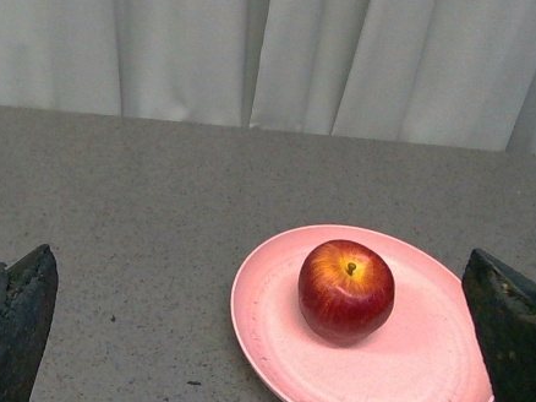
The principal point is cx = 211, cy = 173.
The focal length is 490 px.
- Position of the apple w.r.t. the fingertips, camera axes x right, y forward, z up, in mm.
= (98, 288, -68)
